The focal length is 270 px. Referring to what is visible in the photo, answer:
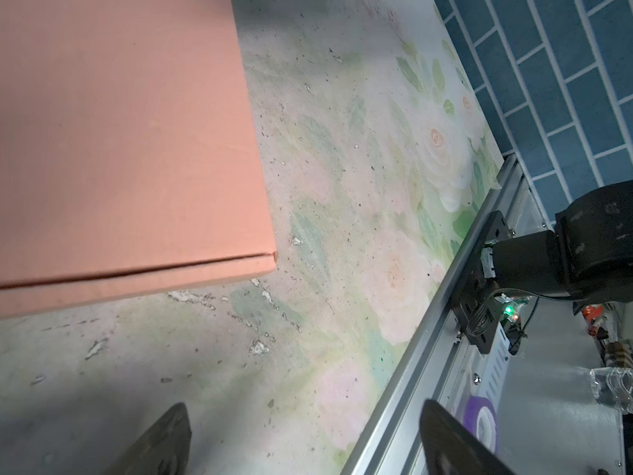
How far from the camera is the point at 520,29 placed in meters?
0.479

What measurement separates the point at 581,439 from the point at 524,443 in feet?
0.739

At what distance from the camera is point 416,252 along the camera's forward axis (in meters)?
0.264

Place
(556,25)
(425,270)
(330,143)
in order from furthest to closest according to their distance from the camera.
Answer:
(556,25) → (425,270) → (330,143)

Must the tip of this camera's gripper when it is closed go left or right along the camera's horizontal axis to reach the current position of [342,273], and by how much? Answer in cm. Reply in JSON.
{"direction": "right", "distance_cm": 2.4}

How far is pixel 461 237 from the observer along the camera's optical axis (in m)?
0.332

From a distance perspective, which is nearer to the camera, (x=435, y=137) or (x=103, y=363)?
(x=103, y=363)

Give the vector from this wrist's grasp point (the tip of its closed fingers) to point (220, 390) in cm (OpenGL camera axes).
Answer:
(-4.2, -1.3, -3.6)

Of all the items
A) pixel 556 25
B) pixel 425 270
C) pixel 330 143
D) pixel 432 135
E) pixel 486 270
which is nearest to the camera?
pixel 330 143

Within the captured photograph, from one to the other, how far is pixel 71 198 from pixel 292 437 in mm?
147

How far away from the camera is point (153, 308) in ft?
0.385

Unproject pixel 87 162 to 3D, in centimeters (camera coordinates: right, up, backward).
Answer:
(-7.6, 2.3, -8.6)

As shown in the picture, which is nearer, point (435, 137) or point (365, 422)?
point (365, 422)

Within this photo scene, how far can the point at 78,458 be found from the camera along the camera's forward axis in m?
0.089

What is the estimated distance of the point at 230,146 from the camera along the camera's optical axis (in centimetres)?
11.7

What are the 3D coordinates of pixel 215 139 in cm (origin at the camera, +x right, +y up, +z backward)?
(-4.3, 3.8, -11.3)

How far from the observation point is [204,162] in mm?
110

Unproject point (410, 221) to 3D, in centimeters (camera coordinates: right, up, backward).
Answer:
(9.2, 1.3, -27.1)

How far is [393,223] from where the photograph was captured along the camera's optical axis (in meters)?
0.253

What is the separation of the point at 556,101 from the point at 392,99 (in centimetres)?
37.4

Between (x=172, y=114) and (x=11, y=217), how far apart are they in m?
0.060

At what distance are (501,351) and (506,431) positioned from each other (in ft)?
0.254

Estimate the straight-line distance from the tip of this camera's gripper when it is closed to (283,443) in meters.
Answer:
0.069

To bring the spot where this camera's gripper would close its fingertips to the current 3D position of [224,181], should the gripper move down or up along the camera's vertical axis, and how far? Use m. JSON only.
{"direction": "up", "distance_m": 0.080}

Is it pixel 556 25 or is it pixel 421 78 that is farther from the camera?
pixel 556 25

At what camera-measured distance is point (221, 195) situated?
0.364ft

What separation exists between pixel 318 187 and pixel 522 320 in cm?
36.6
